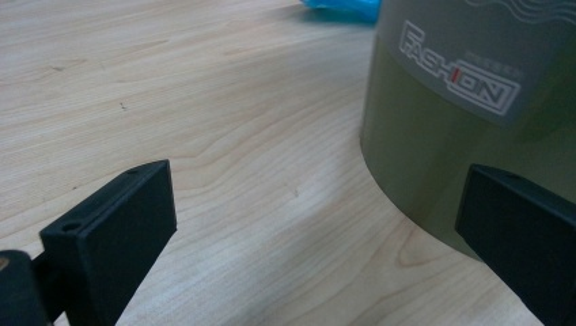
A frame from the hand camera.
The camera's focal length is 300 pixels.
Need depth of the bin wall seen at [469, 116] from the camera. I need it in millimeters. That's 101 mm.
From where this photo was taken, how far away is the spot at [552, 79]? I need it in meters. Close to 0.080 m.
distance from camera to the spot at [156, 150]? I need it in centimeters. Depth: 18.3 cm.
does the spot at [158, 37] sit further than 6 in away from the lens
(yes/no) yes
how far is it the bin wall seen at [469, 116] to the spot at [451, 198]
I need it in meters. Close to 0.041 m.
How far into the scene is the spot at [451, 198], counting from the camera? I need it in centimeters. Depth: 12.6 cm.
